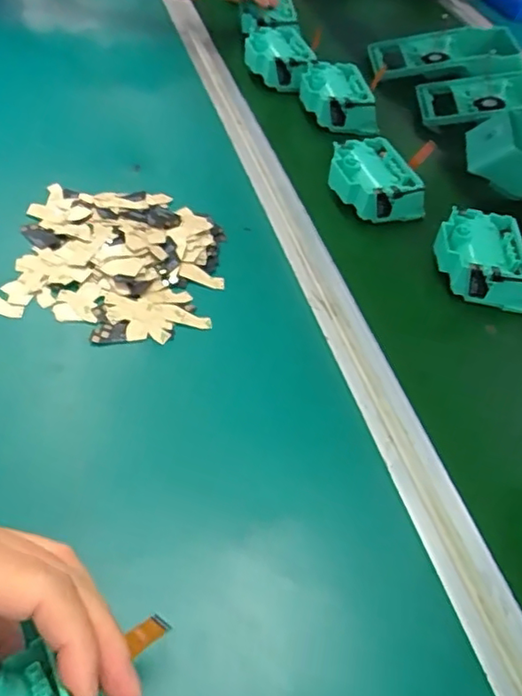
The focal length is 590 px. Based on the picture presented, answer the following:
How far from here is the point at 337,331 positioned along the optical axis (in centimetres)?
42.8

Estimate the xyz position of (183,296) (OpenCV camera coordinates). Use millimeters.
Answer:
(-56, -38, 426)

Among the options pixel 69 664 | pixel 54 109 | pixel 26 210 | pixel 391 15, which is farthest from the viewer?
pixel 391 15

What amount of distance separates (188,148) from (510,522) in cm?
40.9

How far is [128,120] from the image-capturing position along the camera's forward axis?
0.57 m

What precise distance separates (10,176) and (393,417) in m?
0.38

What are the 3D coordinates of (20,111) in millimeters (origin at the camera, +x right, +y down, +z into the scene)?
(-240, -236, 579)

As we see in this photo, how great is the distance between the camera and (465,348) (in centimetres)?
45.6

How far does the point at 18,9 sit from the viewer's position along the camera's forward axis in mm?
665

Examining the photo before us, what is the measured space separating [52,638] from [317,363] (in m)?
0.24

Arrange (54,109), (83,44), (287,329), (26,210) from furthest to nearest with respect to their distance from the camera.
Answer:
(83,44) → (54,109) → (26,210) → (287,329)

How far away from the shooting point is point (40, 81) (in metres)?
0.61

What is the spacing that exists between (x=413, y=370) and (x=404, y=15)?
0.71 m

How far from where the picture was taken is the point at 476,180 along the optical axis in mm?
568

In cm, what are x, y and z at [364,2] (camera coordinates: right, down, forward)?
(16.2, -54.1, 90.7)

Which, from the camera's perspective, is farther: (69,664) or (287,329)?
(287,329)

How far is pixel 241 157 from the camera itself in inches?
21.86

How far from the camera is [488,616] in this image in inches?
12.48

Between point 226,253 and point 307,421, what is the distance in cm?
15.9

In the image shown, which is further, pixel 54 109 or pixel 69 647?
pixel 54 109

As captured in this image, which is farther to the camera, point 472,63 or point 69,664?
point 472,63

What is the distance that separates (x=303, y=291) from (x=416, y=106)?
0.34 m

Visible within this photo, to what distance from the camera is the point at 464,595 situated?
32.3cm
